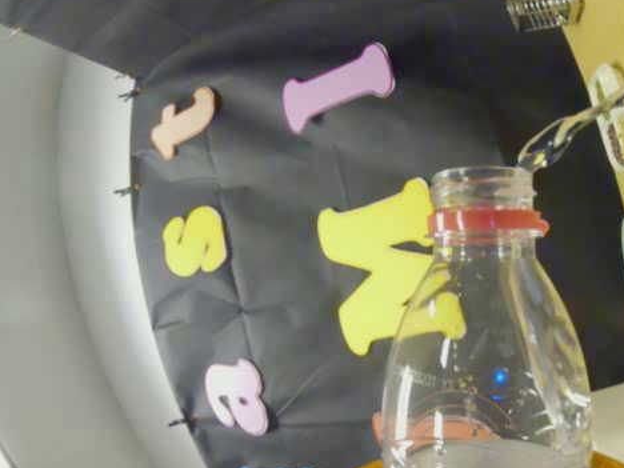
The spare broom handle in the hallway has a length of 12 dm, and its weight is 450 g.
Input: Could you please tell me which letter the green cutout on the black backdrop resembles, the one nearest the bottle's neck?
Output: It's yellow, not green, and resembles an M.
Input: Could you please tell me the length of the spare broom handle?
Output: The spare broom handle is 12 dm long.
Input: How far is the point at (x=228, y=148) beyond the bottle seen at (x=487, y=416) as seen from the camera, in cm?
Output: 109.3
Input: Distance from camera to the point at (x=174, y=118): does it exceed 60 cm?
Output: yes
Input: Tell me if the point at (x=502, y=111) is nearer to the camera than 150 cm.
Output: yes
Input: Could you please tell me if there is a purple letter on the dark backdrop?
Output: Yes, there is.
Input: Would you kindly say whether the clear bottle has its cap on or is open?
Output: The clear bottle is open, with no cap on its mouth.
